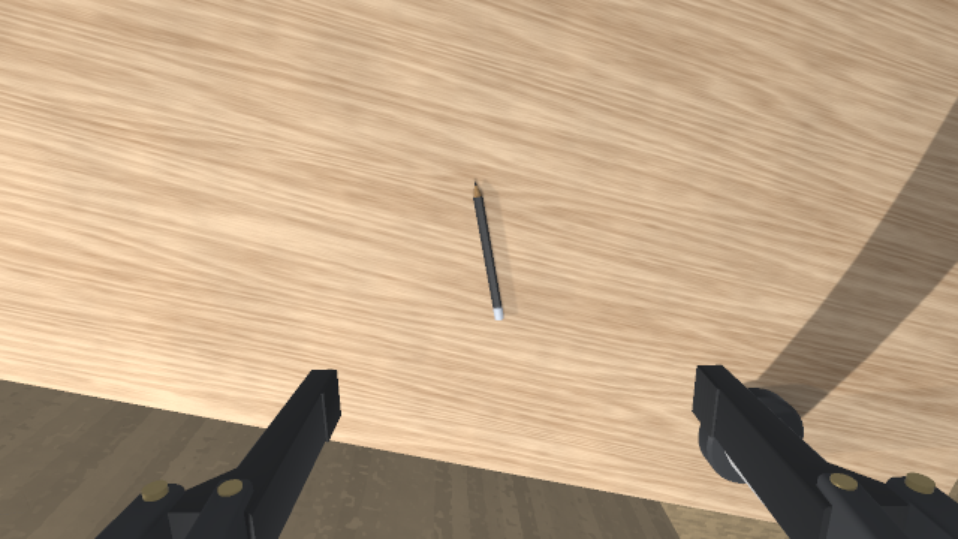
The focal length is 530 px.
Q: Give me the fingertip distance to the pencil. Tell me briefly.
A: Distance from the fingertips to the pencil: 26.6 cm.
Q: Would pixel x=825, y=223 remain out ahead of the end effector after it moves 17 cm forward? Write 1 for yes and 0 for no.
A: 1
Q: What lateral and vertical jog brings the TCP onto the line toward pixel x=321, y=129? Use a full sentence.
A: Aiming the tool tip at pixel x=321, y=129 without moving forward requires 13.0 cm to the left and 7.3 cm up.
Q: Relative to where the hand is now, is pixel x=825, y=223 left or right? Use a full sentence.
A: To center on pixel x=825, y=223, the arm must translate right.
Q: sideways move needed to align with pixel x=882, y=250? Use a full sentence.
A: Relative to the jaws, the side-to-side position of pixel x=882, y=250 is 33.3 cm to the right.
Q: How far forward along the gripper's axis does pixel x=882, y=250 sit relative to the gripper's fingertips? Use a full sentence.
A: Counting only the direction the gripper points, pixel x=882, y=250 is ahead of the jaw tips by 29.5 cm.
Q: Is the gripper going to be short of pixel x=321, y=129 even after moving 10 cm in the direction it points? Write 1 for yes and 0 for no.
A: 1
